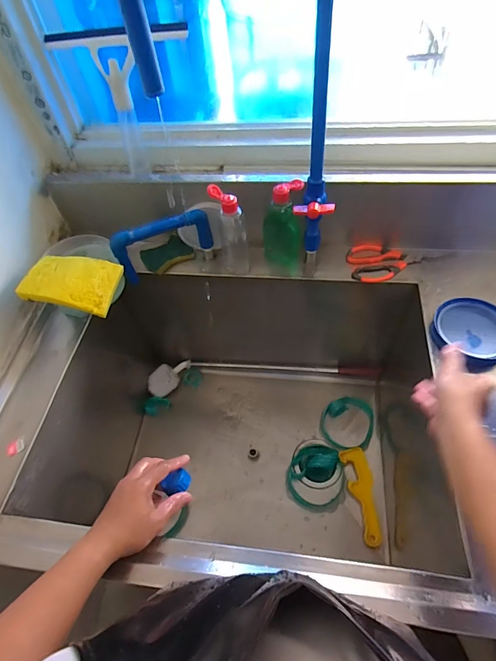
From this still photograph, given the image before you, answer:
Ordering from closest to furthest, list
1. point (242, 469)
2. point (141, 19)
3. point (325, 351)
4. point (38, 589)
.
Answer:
point (141, 19) → point (38, 589) → point (242, 469) → point (325, 351)

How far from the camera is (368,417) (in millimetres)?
944

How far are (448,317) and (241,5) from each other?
0.690 m

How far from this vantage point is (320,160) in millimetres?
581

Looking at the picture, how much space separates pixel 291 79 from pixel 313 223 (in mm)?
394

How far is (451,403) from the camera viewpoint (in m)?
0.443

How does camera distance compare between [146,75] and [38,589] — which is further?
[38,589]

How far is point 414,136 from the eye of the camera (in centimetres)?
70.0

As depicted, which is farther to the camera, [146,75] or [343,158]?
[343,158]

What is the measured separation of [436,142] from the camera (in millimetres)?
702

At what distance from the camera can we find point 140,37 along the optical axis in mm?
328

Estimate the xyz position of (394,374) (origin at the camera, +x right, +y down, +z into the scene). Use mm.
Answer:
(345, 104, 899)

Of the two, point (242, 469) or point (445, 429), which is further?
point (242, 469)

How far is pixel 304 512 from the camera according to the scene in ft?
2.756

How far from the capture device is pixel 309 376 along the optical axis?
1.032m

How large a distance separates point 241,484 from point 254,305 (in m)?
0.472

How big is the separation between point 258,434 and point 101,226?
0.602 m

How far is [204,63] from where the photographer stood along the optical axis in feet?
2.621

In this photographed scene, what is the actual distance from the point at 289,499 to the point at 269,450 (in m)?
0.120

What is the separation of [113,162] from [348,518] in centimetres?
88.5

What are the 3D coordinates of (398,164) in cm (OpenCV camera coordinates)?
(28.9, -31.7, 73.2)

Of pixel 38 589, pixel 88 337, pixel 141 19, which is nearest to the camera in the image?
pixel 141 19

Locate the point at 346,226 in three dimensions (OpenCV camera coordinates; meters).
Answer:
(0.202, -0.213, 0.785)
